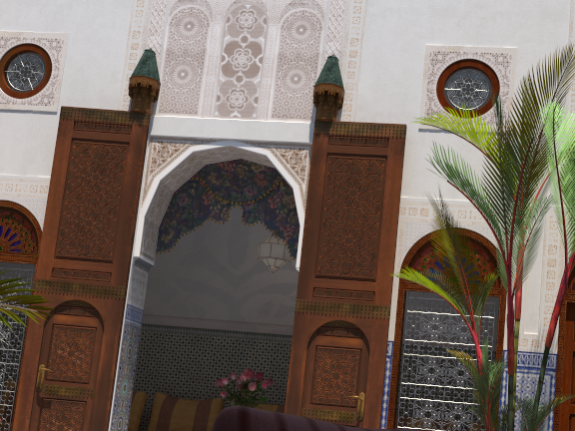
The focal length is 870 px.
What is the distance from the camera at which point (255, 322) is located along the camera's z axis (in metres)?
7.74

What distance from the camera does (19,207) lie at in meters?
5.87

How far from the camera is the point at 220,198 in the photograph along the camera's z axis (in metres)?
5.89

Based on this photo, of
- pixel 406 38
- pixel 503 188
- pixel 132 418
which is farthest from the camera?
pixel 132 418

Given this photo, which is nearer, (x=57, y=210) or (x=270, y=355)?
(x=57, y=210)

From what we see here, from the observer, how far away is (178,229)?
5908 millimetres

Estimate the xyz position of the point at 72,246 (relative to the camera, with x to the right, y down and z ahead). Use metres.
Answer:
(-1.34, 0.20, 5.62)

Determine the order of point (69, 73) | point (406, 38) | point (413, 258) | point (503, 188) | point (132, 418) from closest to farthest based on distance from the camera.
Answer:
point (503, 188), point (413, 258), point (406, 38), point (69, 73), point (132, 418)

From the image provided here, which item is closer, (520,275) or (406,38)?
(520,275)

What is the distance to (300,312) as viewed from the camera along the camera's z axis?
17.2 feet

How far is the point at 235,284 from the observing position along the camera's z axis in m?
7.86

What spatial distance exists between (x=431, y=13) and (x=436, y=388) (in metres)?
3.22

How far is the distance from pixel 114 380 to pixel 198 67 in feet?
6.81

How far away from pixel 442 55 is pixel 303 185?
119cm

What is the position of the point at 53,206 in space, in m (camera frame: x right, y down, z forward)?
(-1.47, -0.05, 5.70)

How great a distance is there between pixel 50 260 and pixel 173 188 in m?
0.91

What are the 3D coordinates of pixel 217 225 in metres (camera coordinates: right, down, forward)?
(-0.63, 0.10, 8.04)

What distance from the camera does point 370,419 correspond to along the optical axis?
4994 millimetres

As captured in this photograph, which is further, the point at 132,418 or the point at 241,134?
the point at 132,418

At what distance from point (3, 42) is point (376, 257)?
9.72 feet

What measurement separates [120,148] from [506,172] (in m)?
2.62

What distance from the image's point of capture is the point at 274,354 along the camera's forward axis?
25.0 ft

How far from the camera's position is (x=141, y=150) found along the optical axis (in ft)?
18.8
